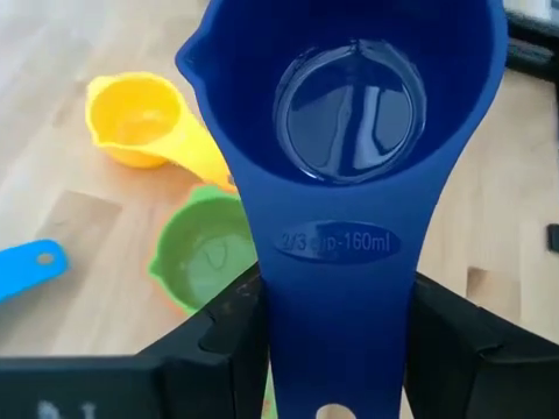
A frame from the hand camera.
Operator: Is the gap between the camera and the surface at (x=57, y=261) smaller than 5 inches? Format: JSON
Robot: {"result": false}
Operator: Checking: how far is the dark blue cup @ (x=348, y=128) from my camera right now in inches? Format: JSON
Robot: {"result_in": 4.4}
Operator: Of the surface at (x=190, y=222) and the surface at (x=296, y=160), which one is farther from the camera? Format: JSON
Robot: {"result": "surface at (x=190, y=222)"}
Operator: Distance of the surface at (x=135, y=331) from the lens in inches? Format: JSON
Robot: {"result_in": 10.3}
Operator: In terms of distance from the camera, does the surface at (x=457, y=336) exceed the surface at (x=290, y=56)? Format: JSON
Robot: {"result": false}
Operator: What's the z-distance of the surface at (x=368, y=162) from the camera in inches? Format: JSON
Robot: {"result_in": 4.3}
